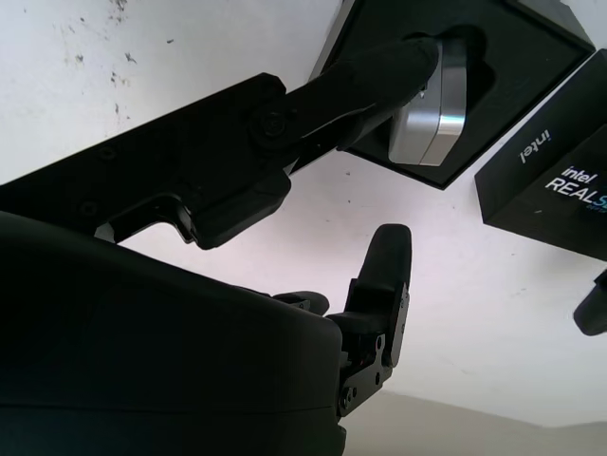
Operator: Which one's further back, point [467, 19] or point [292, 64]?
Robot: point [292, 64]
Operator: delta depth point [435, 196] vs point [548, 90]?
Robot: 0.112 m
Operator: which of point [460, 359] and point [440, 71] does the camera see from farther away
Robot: point [460, 359]
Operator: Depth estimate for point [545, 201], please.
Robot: 0.207 m
